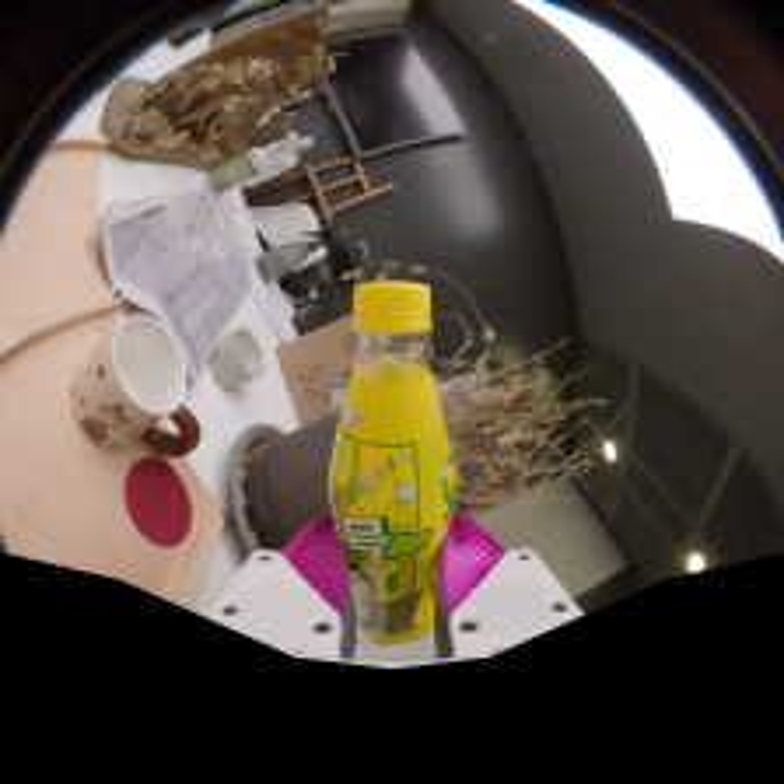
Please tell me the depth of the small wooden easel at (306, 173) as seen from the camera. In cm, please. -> 180 cm
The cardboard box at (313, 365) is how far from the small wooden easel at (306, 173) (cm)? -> 200 cm
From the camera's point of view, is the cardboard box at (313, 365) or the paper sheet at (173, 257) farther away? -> the cardboard box
